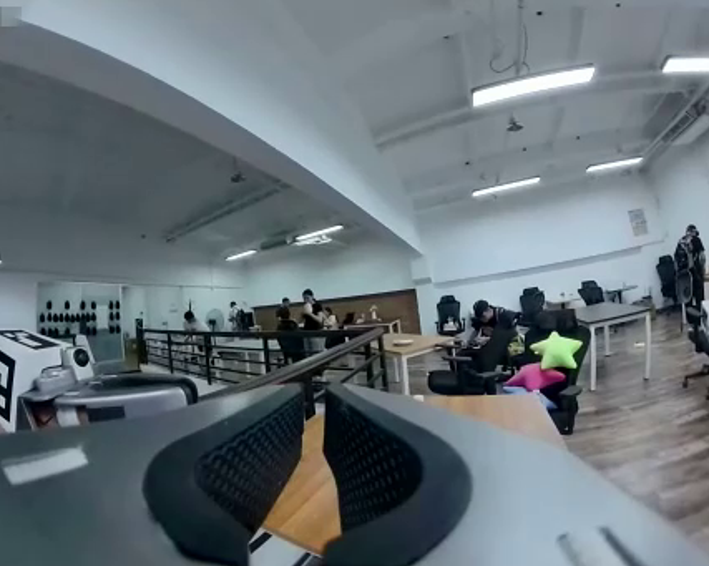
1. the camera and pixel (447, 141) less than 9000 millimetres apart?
Yes.
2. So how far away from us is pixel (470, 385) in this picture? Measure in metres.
It's roughly 2.158 metres from the lens.
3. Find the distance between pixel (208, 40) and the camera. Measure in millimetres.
Estimated at 805 millimetres.
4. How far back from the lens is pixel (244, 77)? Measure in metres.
Approximately 1.049 metres.
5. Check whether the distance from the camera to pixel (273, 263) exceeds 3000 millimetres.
Yes.
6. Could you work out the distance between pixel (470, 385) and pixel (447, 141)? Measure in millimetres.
It's about 3683 millimetres.
